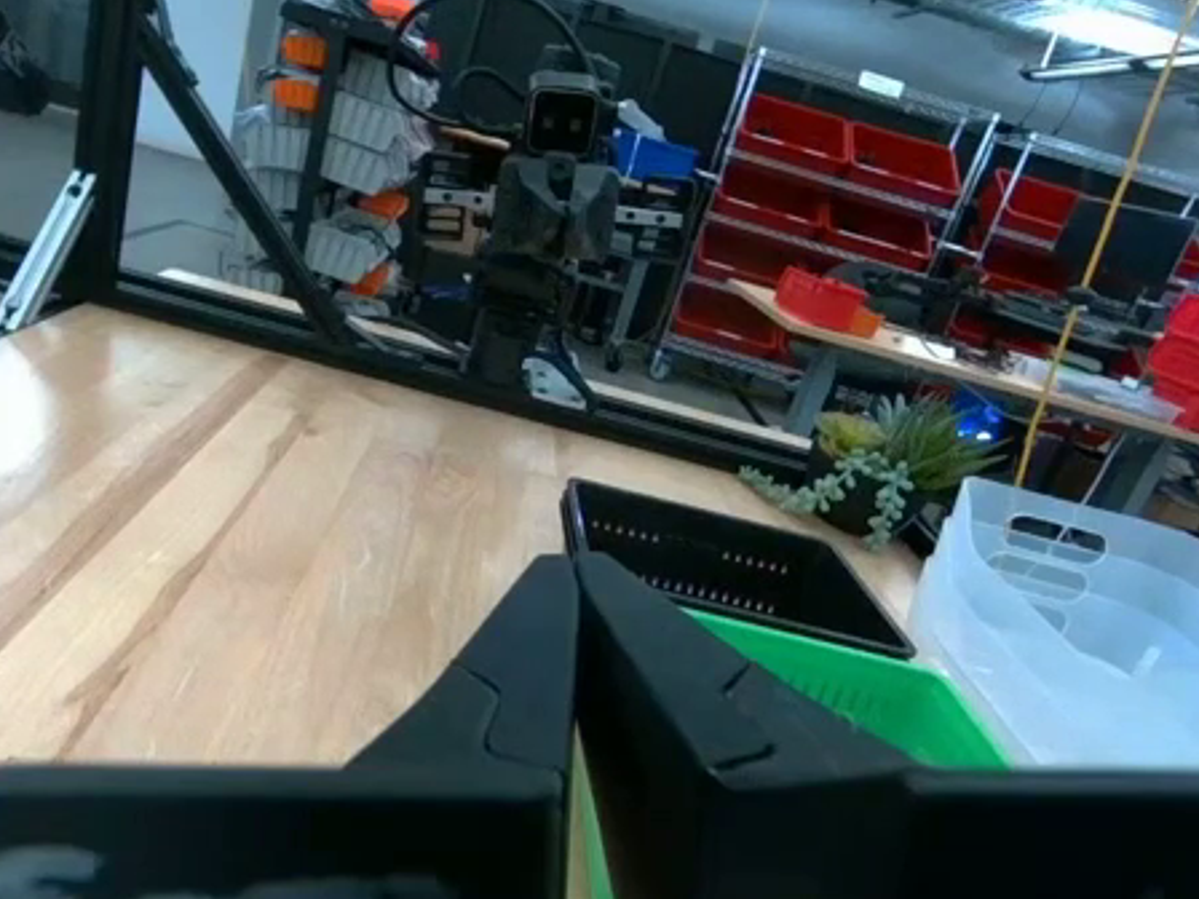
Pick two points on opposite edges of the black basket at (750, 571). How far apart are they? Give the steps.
True span ≈ 15.8 cm
Edge pixels: (566, 525), (880, 605)
Span in pixels = √((880 − 566)² + (605 − 525)²) = 324 px
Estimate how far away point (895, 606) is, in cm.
58.4
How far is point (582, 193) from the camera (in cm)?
55.2
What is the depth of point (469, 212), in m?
0.582
